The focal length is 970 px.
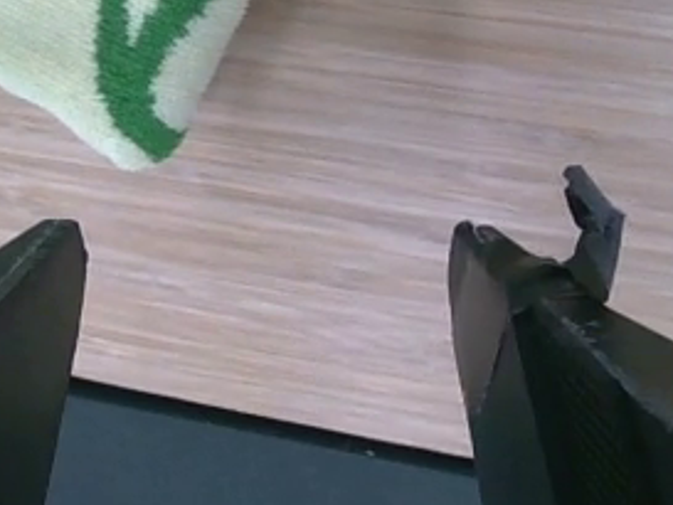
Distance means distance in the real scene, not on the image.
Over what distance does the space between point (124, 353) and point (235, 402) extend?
3.4 centimetres

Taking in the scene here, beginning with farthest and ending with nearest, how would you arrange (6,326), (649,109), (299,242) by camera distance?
1. (299,242)
2. (649,109)
3. (6,326)

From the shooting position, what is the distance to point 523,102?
219mm

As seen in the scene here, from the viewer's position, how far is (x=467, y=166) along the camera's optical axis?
0.23m

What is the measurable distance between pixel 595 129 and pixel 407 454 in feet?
0.34

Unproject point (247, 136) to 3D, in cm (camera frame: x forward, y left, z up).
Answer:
(23.5, 2.2, 2.9)

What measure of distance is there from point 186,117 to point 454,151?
6.3 cm

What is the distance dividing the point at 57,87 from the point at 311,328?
9.1cm

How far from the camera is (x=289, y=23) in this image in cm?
22.0

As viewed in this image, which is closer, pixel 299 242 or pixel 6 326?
pixel 6 326

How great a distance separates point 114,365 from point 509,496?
0.566 ft

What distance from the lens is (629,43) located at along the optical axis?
20.9 centimetres

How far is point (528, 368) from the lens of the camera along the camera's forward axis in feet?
0.36

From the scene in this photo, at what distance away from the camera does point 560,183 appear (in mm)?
226

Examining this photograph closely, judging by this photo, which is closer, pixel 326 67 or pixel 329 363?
pixel 326 67

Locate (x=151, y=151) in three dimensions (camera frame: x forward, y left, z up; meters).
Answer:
(0.216, 0.042, 0.023)

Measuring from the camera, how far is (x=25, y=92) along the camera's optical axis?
0.22m

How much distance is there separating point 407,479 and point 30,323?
16.9 cm

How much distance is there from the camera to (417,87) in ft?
0.73

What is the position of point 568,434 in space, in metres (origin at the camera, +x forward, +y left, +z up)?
(0.096, -0.022, -0.017)

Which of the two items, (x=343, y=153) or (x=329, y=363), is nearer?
(x=343, y=153)

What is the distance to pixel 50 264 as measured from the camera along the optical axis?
127 millimetres

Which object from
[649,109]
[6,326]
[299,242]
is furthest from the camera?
[299,242]
